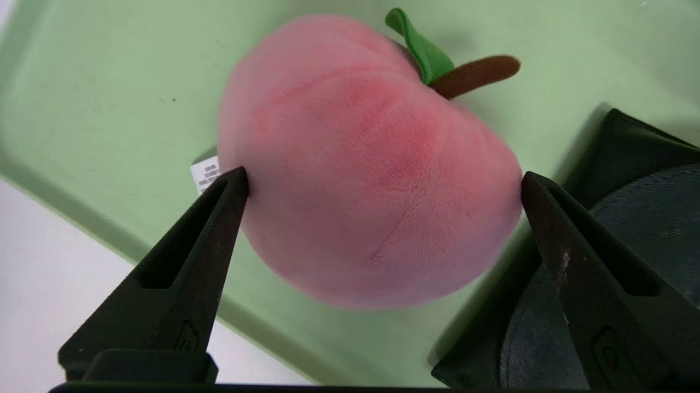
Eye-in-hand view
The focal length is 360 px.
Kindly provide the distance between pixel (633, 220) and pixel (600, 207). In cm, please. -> 1.3
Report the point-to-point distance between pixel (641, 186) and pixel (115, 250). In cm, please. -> 26.1
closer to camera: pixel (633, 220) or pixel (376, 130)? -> pixel (376, 130)
